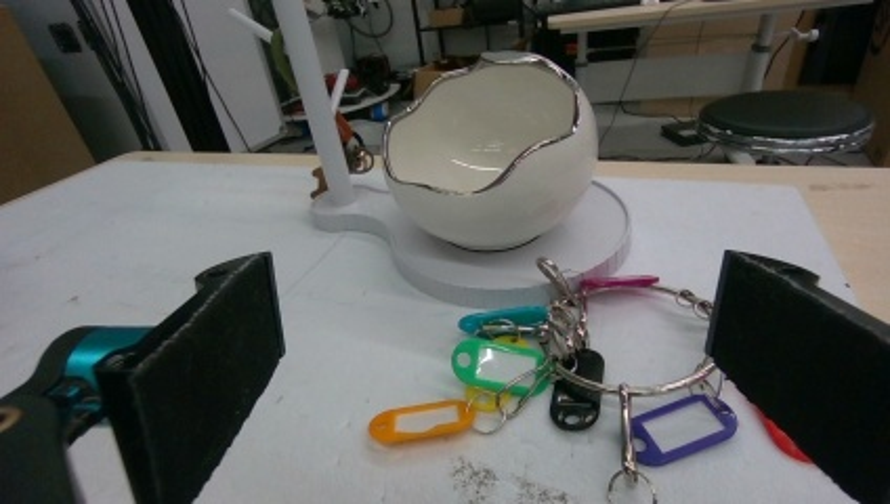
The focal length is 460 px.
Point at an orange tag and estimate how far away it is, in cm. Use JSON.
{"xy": [420, 421], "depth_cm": 20.6}
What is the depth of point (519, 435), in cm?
19.7
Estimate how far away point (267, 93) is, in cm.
258.8
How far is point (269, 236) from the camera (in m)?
0.38
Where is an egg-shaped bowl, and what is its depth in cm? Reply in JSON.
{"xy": [488, 148], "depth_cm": 33.2}
